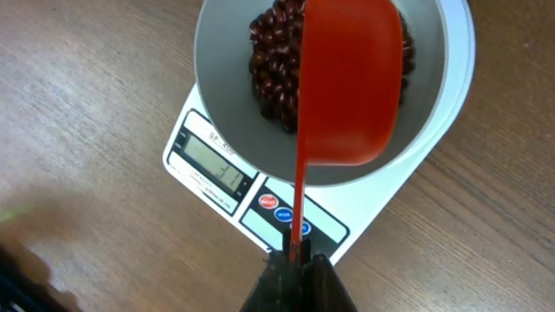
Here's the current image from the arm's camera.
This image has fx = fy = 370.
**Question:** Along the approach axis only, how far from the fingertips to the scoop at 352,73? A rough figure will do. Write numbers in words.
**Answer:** Twenty-five millimetres.

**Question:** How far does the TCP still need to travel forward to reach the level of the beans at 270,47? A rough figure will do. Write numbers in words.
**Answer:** One hundred thirty-eight millimetres.

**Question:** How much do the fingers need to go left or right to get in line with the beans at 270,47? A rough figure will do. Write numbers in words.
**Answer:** Left twenty-one millimetres.

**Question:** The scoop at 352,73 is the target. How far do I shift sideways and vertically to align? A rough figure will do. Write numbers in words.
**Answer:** Right thirteen millimetres / up forty-five millimetres.

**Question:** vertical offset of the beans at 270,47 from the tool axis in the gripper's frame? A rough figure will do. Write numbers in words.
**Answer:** Up thirty millimetres.

